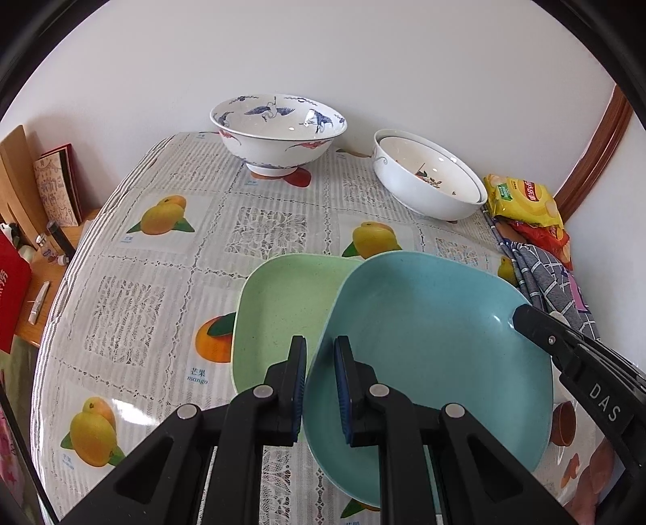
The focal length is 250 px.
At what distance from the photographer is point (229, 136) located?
23.3 cm

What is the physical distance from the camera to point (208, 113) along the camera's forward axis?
33.4cm

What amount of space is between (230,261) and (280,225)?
0.232ft

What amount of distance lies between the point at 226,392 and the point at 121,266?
167 millimetres

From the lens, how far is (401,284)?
15.5 cm

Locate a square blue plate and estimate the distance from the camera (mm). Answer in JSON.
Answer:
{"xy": [436, 343], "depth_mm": 143}

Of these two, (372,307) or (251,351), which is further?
(251,351)

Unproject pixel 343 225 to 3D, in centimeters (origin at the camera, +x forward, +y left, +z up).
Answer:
(27.9, -2.8, 6.4)

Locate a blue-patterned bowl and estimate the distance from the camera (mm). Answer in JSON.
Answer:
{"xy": [279, 129], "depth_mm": 339}

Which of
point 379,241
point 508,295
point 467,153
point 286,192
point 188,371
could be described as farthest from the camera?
point 467,153

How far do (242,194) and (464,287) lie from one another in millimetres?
257

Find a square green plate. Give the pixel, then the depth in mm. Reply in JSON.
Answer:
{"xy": [279, 315], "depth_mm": 197}

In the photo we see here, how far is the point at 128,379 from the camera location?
0.145 m

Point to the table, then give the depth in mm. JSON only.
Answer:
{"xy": [141, 282], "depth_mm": 192}

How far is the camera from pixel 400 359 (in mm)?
136

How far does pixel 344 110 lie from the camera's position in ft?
1.155

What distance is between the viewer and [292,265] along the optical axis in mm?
205

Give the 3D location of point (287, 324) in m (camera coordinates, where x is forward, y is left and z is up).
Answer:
(0.195, 0.025, -0.034)

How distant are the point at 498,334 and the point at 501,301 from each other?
24mm

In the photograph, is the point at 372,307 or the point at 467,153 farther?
the point at 467,153

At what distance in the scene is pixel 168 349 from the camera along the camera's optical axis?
170mm
